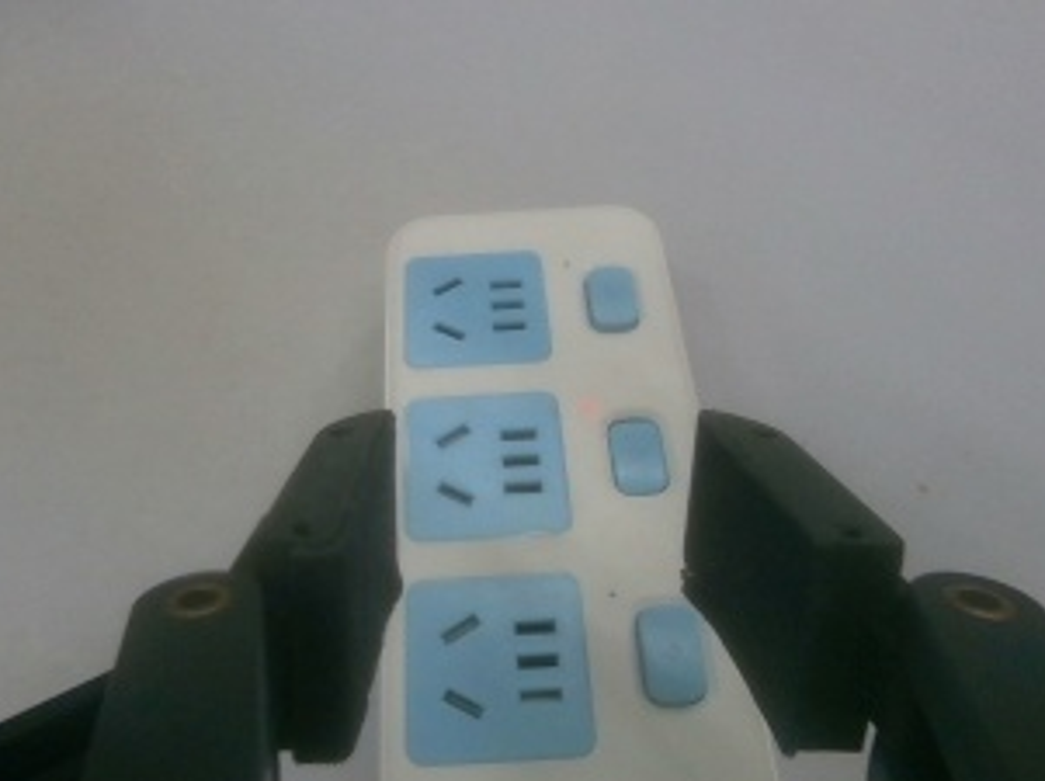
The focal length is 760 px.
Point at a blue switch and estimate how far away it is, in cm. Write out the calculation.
Pixel: (633, 439)
Opposite edges: (633, 422), (643, 494)
Size in the image = √((643 − 633)² + (494 − 422)²) = 73 px
Real size ≈ 1.6 cm
Depth = focal length × real size / size in the image = 760 × 1.6 / 73 = 16.7 cm
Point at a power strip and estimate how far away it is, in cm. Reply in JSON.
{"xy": [574, 723], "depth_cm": 13.4}
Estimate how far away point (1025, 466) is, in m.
0.188
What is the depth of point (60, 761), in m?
0.064
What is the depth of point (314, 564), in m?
0.071
